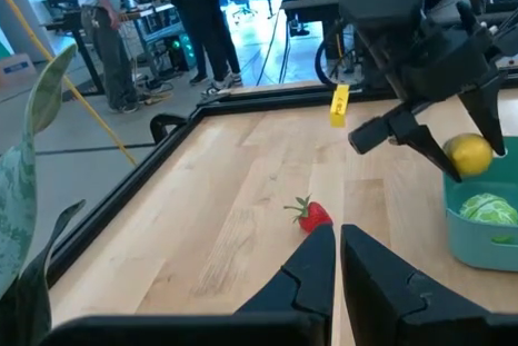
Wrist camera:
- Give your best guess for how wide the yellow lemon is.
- 0.036 meters
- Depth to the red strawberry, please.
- 0.372 meters
